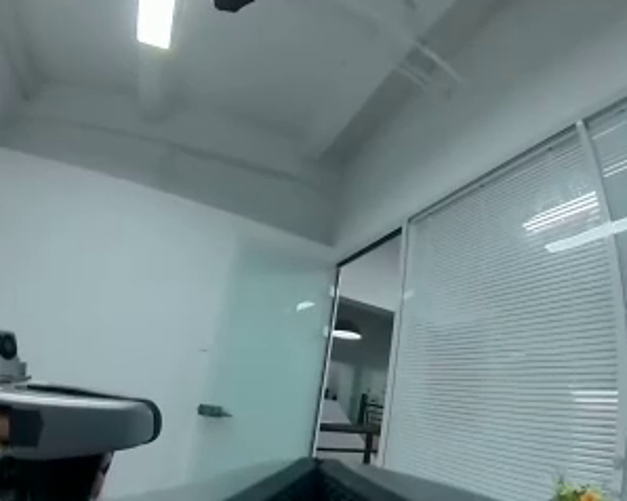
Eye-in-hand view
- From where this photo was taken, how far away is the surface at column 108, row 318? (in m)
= 1.972
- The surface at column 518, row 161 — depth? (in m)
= 1.274
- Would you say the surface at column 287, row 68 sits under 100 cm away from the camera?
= Nope
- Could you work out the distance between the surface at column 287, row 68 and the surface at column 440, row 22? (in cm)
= 115.1
